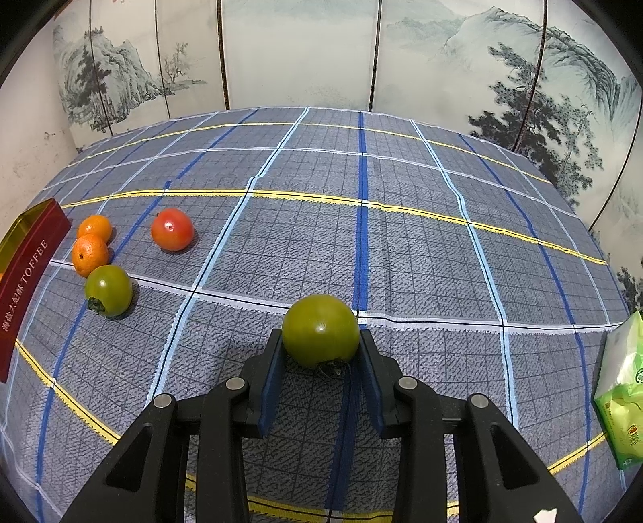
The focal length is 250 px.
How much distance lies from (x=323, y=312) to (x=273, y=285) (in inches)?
2.34

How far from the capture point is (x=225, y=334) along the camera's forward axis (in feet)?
0.42

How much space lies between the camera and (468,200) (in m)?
0.22

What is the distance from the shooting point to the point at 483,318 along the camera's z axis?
137mm

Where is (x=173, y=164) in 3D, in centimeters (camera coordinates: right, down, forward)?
(-19.4, -14.4, 26.5)

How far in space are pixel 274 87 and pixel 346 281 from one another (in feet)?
2.62

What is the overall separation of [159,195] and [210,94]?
779mm

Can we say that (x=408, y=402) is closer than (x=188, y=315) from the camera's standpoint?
Yes

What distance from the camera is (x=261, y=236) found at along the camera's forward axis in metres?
0.18

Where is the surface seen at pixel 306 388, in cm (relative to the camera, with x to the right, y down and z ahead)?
(-0.6, 5.7, 11.3)

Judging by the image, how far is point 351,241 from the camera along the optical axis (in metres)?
0.18

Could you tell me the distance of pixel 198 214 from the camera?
0.20 m

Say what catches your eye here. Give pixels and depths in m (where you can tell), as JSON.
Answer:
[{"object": "green packet", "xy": [621, 398]}, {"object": "red tomato", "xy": [172, 229], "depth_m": 0.152}, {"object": "green tomato", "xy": [320, 330], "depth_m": 0.097}]

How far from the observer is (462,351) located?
4.87 inches

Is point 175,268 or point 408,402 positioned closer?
point 408,402

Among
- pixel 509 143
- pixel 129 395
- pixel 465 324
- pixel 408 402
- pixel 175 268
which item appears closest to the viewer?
pixel 408 402

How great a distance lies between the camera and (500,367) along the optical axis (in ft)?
0.38

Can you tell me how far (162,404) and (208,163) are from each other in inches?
10.88
